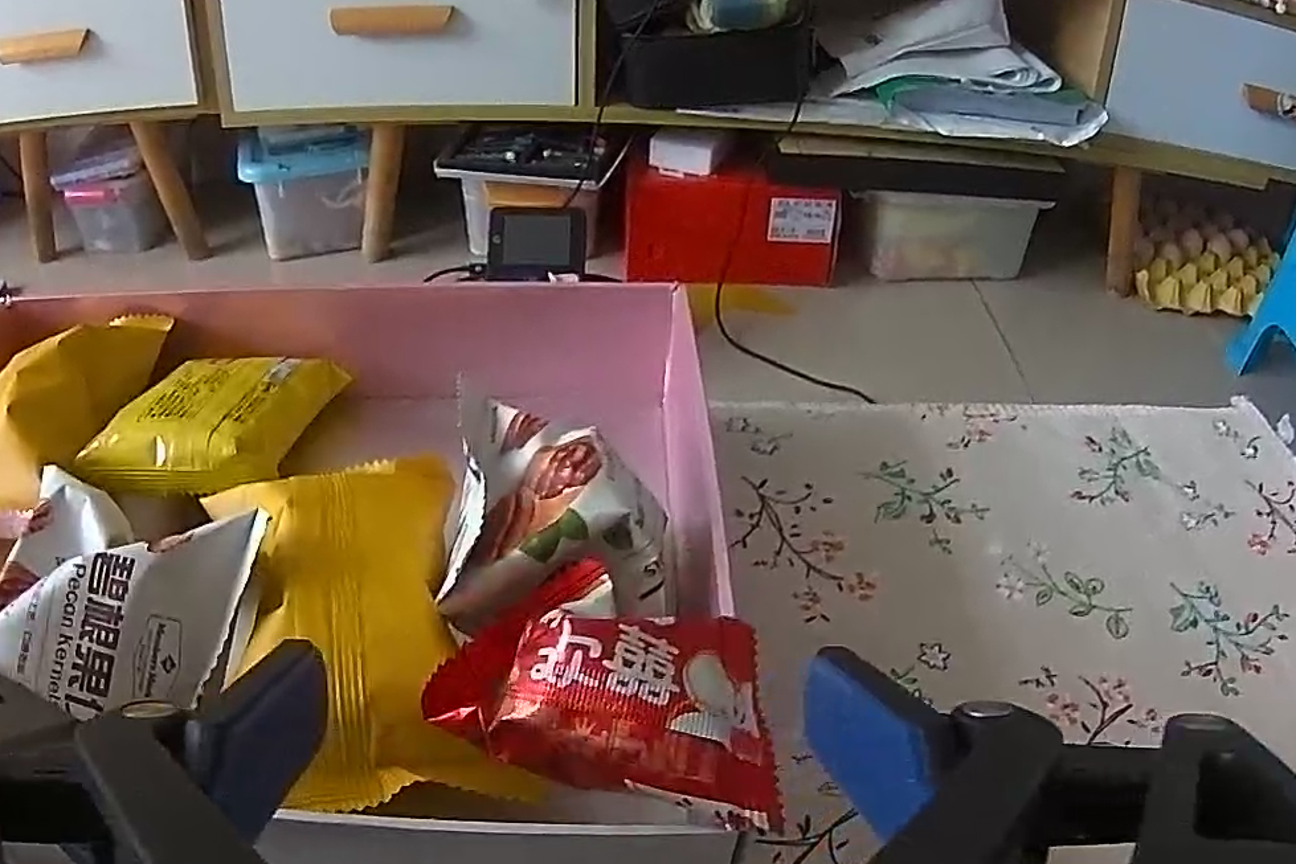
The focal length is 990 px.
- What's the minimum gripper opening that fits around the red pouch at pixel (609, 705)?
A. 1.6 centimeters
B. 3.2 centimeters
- B
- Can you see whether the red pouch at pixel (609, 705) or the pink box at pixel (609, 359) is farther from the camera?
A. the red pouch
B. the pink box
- B
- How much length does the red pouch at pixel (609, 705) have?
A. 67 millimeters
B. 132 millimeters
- A
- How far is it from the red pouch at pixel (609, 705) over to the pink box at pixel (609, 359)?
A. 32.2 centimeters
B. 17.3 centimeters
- B
